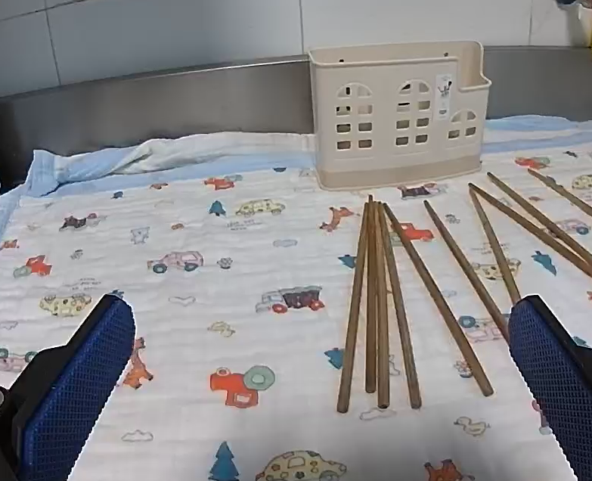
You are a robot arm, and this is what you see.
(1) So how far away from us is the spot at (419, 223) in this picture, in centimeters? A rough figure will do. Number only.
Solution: 44
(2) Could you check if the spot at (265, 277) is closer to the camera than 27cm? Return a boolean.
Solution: false
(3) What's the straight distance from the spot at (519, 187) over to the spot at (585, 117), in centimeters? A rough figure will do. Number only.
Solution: 29
